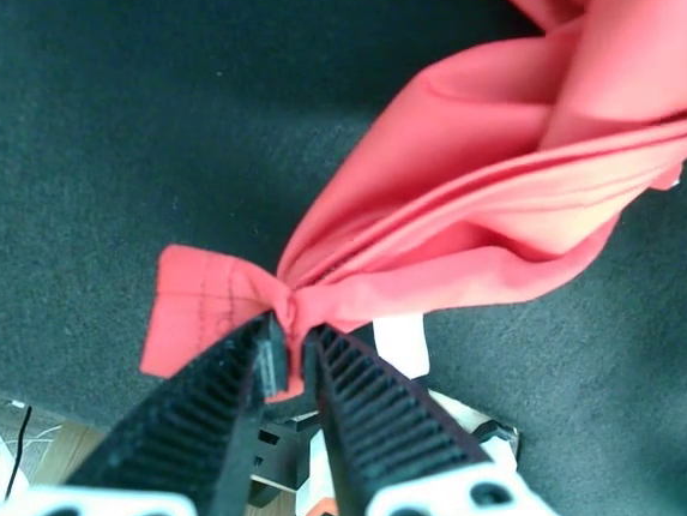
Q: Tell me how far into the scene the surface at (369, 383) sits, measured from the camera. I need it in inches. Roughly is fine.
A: 4 inches
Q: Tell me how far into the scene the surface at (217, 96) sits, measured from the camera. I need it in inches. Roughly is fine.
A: 7 inches
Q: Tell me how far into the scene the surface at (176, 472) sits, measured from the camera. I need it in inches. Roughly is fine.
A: 3 inches
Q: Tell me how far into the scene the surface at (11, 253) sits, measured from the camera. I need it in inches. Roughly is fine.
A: 8 inches
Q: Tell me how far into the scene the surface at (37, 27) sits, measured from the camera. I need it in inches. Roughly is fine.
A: 7 inches
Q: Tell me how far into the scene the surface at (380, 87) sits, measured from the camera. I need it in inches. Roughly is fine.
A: 7 inches
